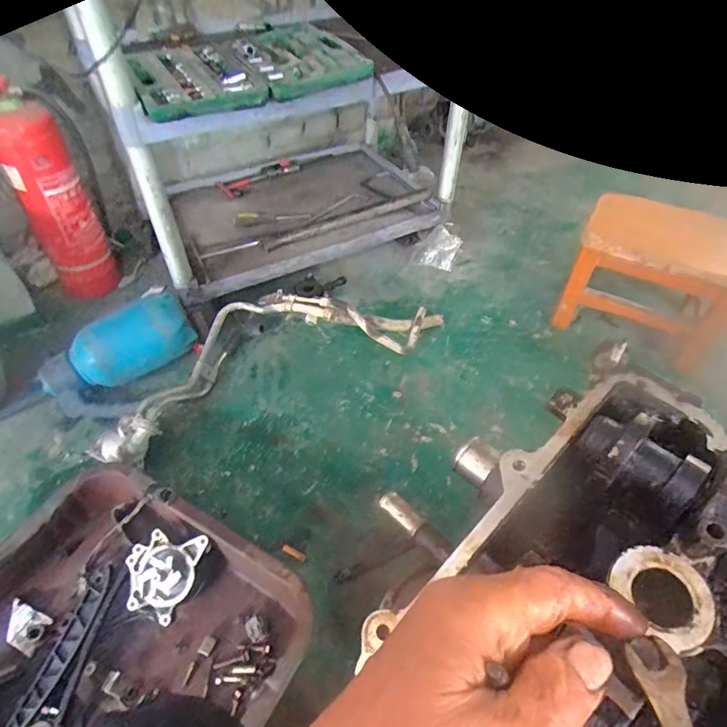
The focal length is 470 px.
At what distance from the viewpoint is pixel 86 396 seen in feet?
2.971

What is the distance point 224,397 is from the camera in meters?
0.934

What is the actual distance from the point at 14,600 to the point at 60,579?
0.060 m

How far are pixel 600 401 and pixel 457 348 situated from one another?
75.9 centimetres

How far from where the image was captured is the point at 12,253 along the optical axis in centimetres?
103.7

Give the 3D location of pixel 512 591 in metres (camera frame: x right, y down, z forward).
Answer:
(0.051, 0.077, 0.162)

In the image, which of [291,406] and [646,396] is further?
[291,406]

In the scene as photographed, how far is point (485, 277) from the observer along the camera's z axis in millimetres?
1142

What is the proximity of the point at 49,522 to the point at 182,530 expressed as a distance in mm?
194

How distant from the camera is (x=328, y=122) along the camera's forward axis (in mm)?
1430

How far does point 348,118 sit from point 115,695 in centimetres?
144.6

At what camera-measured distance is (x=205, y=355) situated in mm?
952

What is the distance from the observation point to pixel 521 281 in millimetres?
1126

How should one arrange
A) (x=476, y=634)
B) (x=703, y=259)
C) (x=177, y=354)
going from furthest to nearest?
(x=177, y=354) → (x=703, y=259) → (x=476, y=634)

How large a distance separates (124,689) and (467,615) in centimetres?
68.8

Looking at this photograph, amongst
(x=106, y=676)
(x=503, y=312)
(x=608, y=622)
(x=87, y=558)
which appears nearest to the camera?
(x=608, y=622)

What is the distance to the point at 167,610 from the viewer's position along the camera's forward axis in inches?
24.87

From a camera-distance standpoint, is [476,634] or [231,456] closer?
[476,634]

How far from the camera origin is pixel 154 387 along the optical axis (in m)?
0.962

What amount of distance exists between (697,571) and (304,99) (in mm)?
844

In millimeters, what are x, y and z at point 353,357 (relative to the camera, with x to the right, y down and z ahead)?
(-22, -12, 1005)

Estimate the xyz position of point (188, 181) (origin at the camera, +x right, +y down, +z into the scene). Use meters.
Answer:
(-0.458, -0.476, 1.243)

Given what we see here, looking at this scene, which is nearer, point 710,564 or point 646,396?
point 710,564
